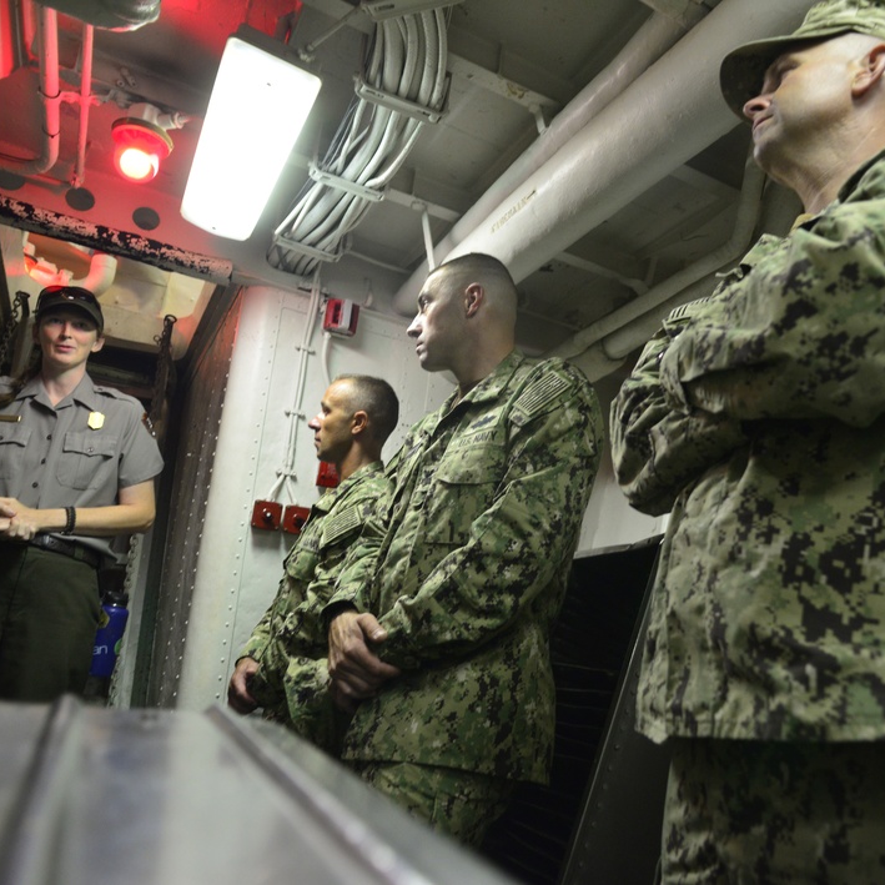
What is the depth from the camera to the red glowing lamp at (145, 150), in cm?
307.2
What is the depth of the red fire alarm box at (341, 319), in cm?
393.0
